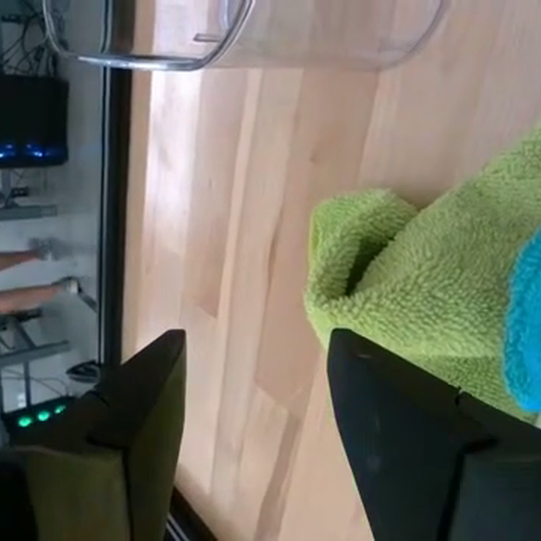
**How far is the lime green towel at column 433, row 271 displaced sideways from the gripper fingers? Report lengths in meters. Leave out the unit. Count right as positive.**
0.059

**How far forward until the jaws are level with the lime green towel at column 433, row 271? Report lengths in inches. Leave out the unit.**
1.8

